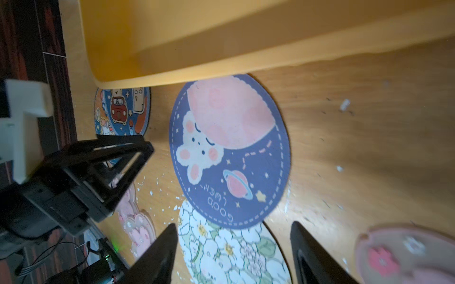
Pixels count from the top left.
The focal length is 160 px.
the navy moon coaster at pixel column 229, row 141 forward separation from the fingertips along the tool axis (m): 0.096
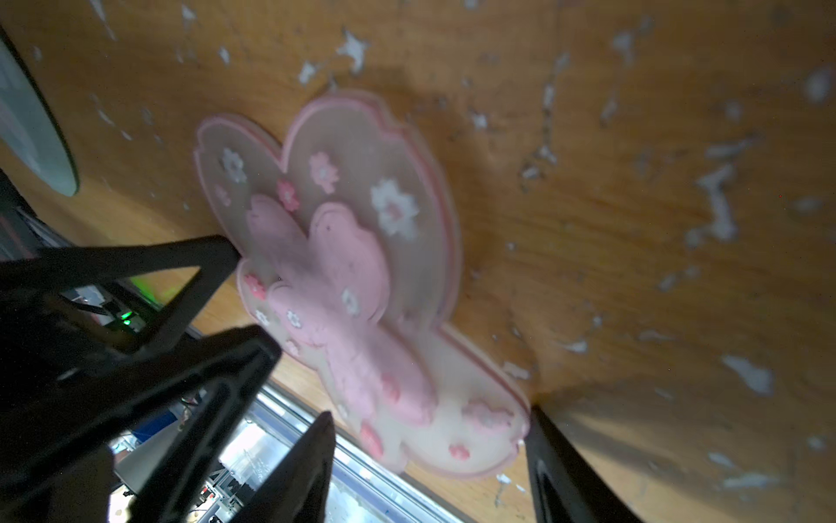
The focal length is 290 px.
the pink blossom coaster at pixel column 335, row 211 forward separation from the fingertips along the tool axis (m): 0.023
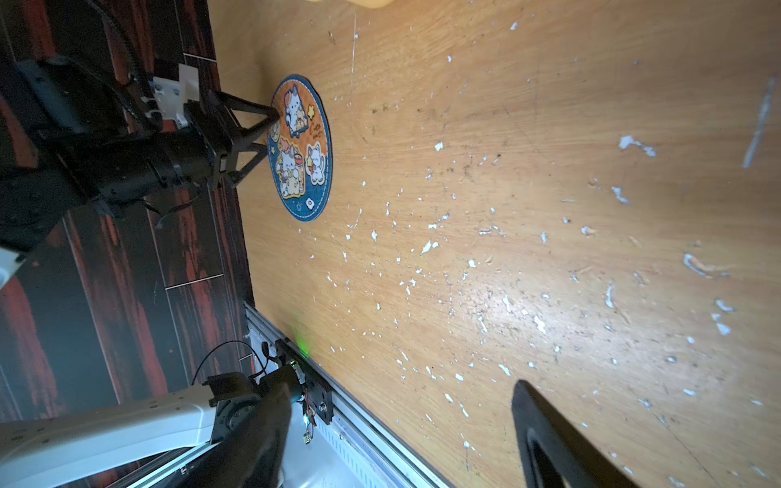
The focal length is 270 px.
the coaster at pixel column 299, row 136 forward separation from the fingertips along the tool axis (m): 0.317
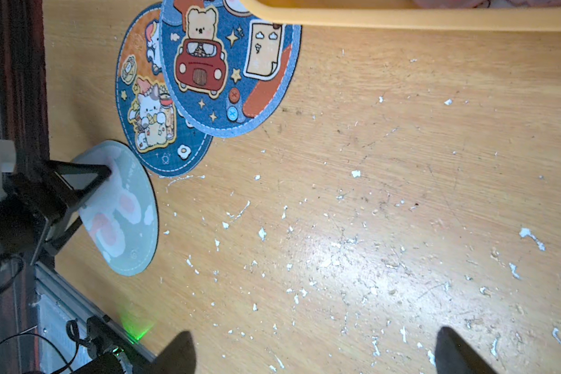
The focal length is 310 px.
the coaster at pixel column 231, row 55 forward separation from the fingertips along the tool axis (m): 0.242
